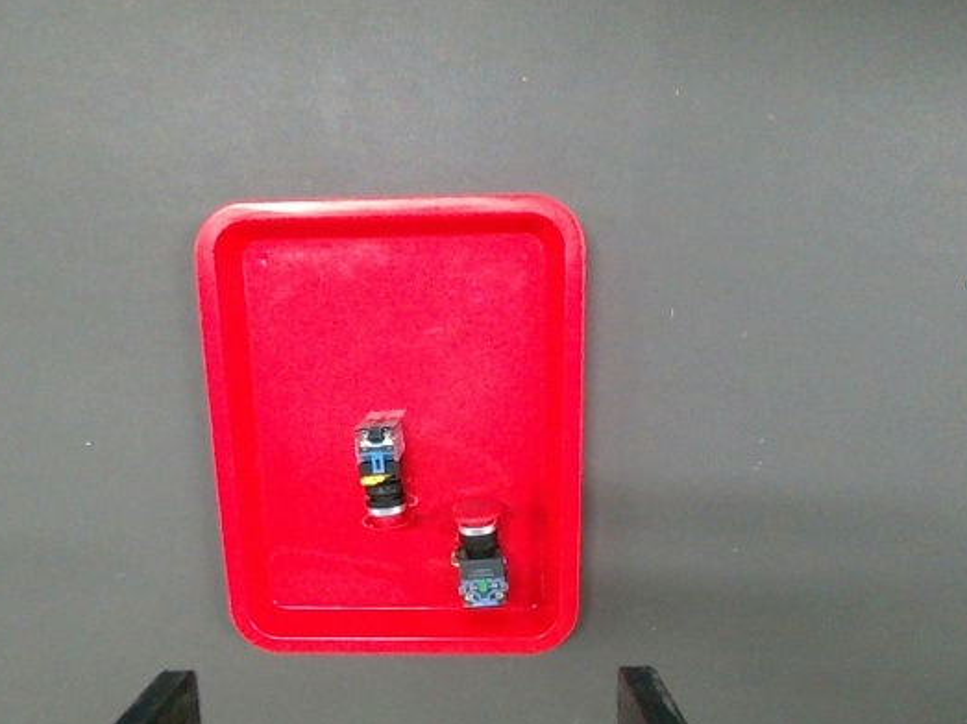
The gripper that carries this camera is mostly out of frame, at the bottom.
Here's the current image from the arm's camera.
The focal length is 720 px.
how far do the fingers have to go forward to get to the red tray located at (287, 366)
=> Approx. 37.4 centimeters.
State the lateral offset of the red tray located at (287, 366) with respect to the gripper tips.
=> Left by 11.5 centimeters.
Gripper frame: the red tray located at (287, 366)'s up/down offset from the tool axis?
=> Up by 8.8 centimeters.
